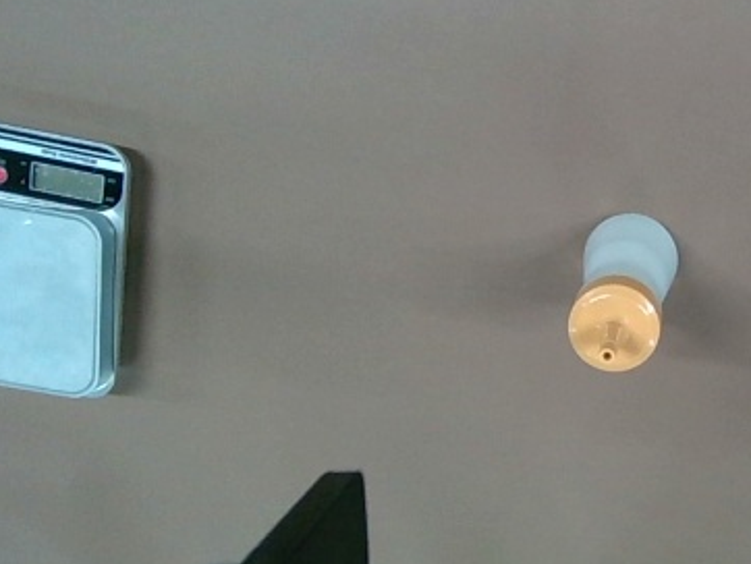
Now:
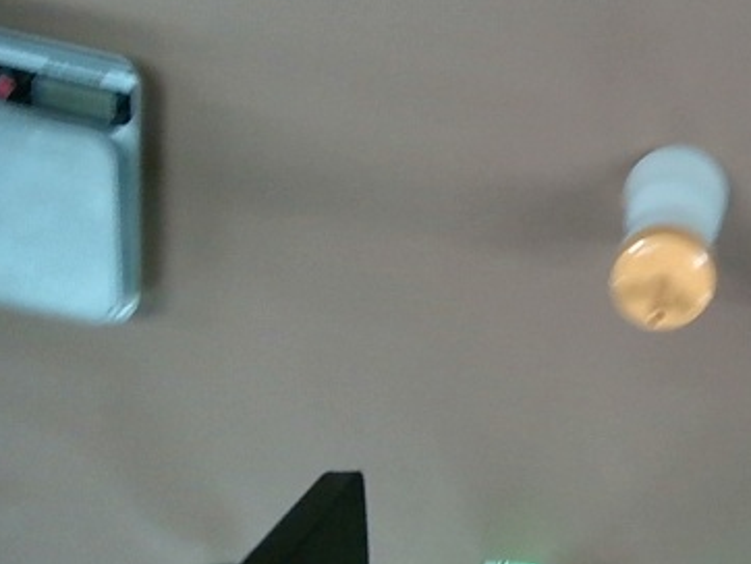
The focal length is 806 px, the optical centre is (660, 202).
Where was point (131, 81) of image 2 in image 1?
[120, 168]
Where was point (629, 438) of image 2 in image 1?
[595, 499]
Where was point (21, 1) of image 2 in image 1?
[21, 95]
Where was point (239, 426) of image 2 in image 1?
[210, 502]
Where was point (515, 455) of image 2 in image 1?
[484, 521]
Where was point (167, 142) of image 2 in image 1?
[151, 222]
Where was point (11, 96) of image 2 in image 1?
[4, 184]
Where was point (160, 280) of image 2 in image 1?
[139, 355]
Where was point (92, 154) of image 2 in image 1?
[80, 236]
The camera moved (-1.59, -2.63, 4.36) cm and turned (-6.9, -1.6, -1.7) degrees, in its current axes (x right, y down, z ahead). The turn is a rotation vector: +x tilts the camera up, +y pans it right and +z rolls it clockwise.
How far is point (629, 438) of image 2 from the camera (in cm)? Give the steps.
In image 1: (595, 499)
Lens distortion: small
Without the rotation = (595, 499) rotated by (6.9, 1.6, 1.7) degrees = (612, 391)
Shift in y = 391 − 438 = -47 px
Pixels from centre = 391 − 202 = 189 px
Depth = (focal length × move down − pixels from centre × move ahead) / shift = (806 × (-2.63) − 189 × 4.36) / (-47) = (-2119.78 − 824.04) / (-47) = -2943.82 / (-47) = 62.6 cm
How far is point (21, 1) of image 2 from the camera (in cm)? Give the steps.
In image 1: (21, 95)
Lens distortion: too large to triangulate
Estimated depth ≈ 55.5 cm
